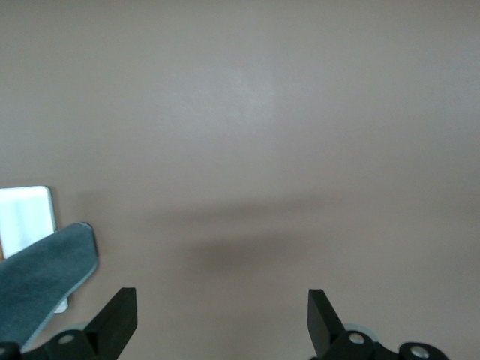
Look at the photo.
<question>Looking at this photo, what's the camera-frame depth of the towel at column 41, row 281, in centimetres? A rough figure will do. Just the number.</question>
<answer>45</answer>
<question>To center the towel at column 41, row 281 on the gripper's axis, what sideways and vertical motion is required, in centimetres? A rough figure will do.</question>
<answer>left by 30 / down by 12</answer>
